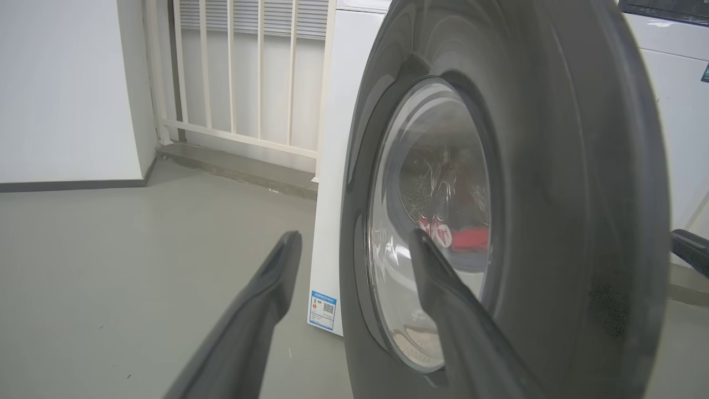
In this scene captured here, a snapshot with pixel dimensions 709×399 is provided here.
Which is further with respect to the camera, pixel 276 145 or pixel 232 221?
pixel 276 145

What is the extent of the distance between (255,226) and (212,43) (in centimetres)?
110.2

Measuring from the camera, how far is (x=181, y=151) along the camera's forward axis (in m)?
1.77

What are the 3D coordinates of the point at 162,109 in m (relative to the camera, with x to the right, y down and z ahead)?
(-1.253, -0.687, 1.701)

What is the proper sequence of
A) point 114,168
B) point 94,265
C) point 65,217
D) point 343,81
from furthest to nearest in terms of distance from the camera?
point 114,168 > point 65,217 > point 94,265 > point 343,81

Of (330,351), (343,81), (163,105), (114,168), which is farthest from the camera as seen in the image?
(163,105)

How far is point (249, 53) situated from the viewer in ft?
4.74

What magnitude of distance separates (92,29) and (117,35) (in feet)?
0.31

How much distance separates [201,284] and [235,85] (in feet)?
3.92

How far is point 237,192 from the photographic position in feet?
5.04

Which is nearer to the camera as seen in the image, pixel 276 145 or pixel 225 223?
pixel 225 223

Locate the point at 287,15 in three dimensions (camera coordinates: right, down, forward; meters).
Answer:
(-0.339, -0.995, 1.308)

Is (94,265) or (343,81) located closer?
(343,81)

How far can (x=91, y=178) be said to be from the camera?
135.9 centimetres

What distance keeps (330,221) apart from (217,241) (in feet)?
2.31

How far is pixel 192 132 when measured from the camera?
5.913ft

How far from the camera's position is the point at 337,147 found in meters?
0.51

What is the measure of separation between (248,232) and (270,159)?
0.72 meters

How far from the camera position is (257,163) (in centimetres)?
173.8

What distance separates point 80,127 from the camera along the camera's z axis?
125.3cm

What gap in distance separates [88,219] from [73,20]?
0.88 meters

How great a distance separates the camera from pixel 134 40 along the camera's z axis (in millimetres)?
1315

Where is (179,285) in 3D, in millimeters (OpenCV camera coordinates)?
(-550, 220, 830)
